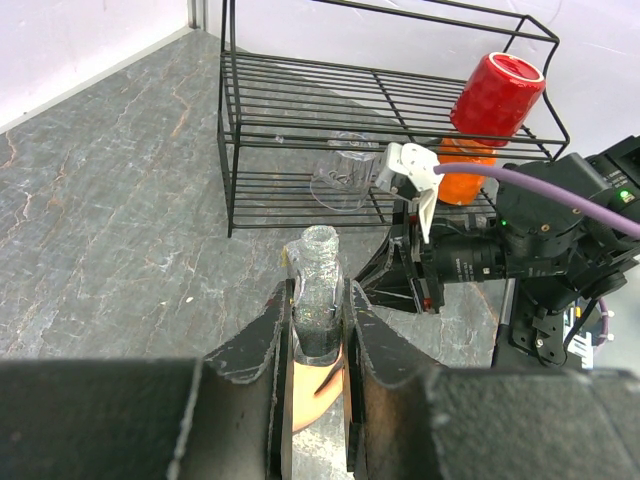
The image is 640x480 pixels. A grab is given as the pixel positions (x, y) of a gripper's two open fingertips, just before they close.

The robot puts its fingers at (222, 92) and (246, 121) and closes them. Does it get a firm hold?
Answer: No

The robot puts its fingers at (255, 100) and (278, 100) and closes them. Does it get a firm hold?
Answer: No

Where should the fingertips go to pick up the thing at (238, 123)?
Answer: [[221, 102], [246, 103]]

